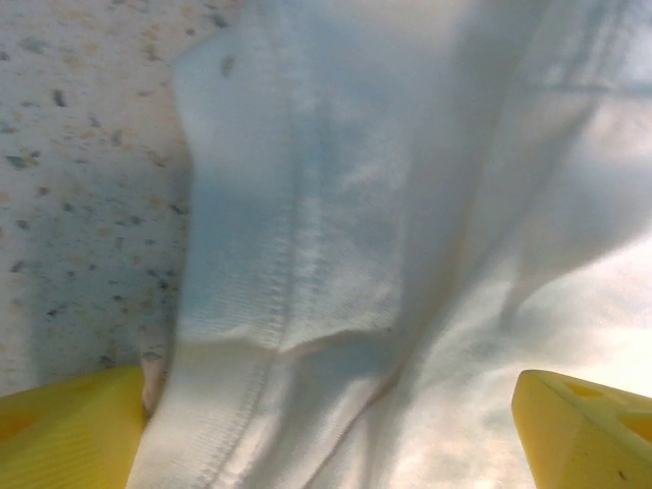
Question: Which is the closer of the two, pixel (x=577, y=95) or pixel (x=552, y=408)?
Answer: Pixel (x=552, y=408)

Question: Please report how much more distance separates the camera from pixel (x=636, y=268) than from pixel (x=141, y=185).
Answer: Around 31mm

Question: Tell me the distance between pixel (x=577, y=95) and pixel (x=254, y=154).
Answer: Around 86mm

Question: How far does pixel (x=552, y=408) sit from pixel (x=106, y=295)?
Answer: Around 96mm

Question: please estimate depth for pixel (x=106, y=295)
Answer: Around 86mm

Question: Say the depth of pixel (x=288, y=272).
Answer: Around 94mm

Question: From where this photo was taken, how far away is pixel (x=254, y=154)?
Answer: Around 88mm

